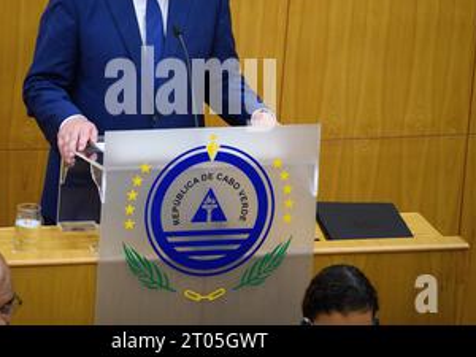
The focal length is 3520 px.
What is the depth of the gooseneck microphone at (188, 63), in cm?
1104.7
